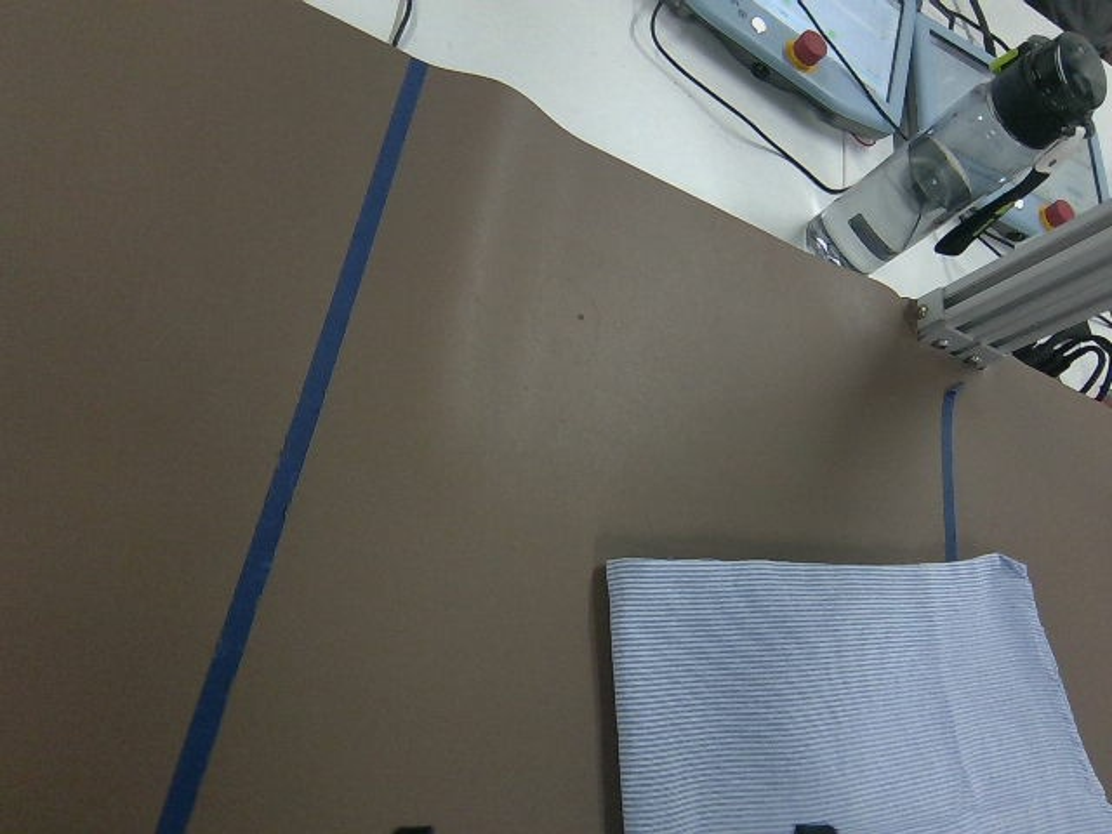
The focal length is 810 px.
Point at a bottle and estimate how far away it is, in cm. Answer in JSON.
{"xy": [998, 129], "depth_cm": 55.4}
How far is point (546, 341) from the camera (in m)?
0.422
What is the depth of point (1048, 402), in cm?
61.1
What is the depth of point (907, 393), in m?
0.540
